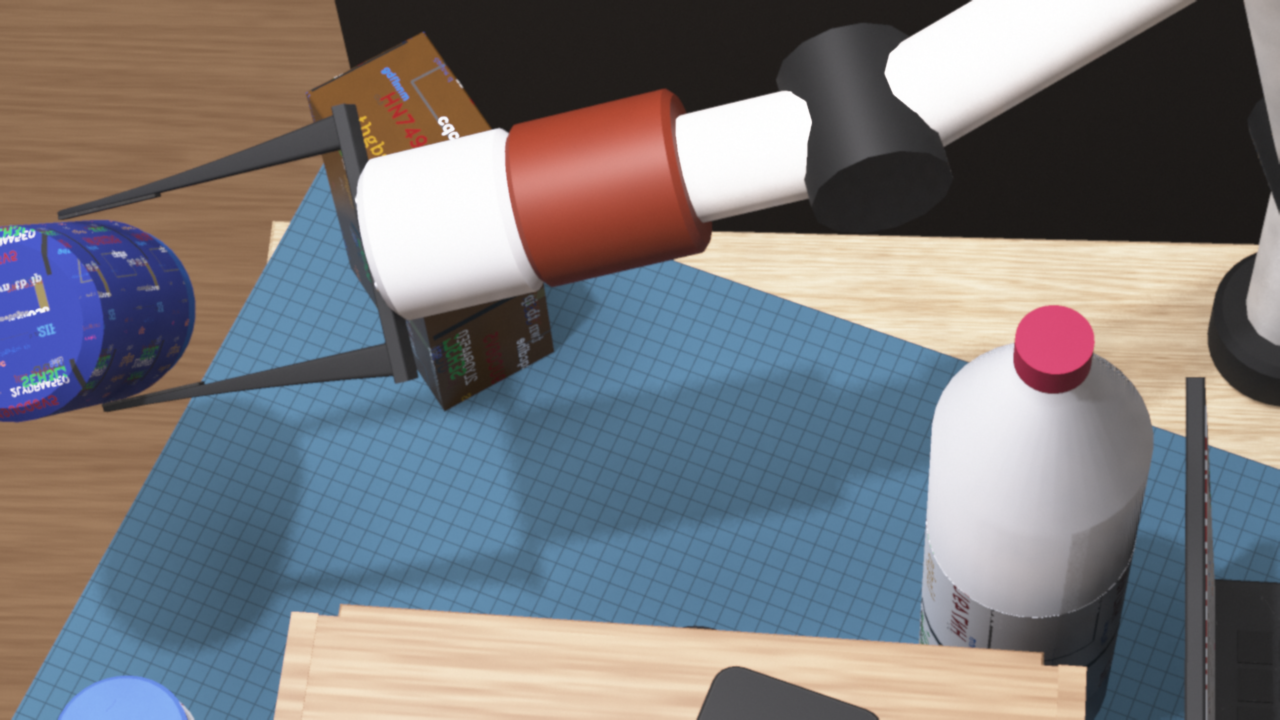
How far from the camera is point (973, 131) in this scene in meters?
1.908

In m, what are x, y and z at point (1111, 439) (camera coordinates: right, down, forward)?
(0.183, 0.031, 1.229)

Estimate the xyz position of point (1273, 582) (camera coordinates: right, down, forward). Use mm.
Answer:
(294, 103, 1468)

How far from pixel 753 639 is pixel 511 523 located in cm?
23.8

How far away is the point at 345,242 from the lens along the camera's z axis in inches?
61.56

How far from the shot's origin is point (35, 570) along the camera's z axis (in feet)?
7.904

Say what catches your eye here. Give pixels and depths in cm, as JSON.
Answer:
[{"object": "bottle", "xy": [1036, 500], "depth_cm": 123.2}]

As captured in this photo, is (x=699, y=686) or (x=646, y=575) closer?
(x=699, y=686)

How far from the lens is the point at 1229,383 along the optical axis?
1527 millimetres

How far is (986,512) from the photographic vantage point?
1.244 m

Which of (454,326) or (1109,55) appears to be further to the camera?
(1109,55)

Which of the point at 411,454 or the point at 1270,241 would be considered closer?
the point at 1270,241

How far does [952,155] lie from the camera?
1.933 metres

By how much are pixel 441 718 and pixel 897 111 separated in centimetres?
30.9

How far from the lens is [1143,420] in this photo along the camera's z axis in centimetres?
125.4

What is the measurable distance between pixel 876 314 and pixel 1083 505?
0.340m

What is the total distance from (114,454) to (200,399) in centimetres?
91.9

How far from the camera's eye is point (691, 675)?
1.286 metres
